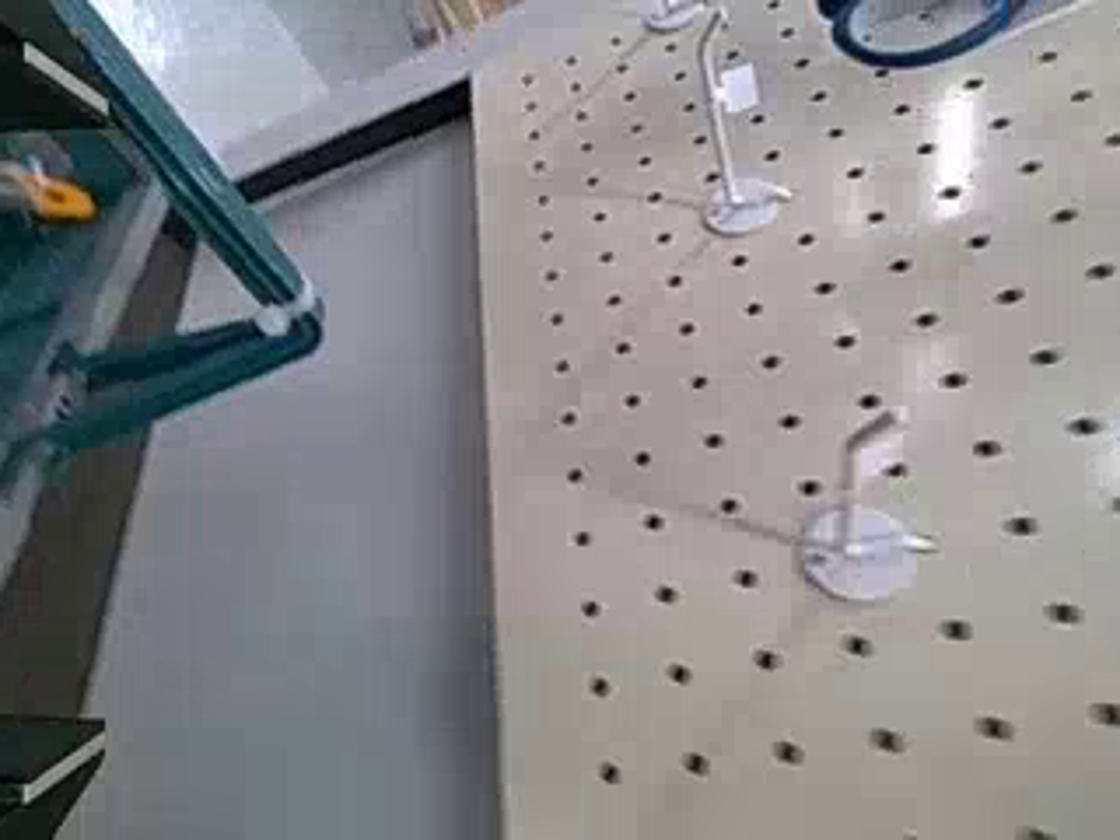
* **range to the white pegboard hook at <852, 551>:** 25.5 centimetres
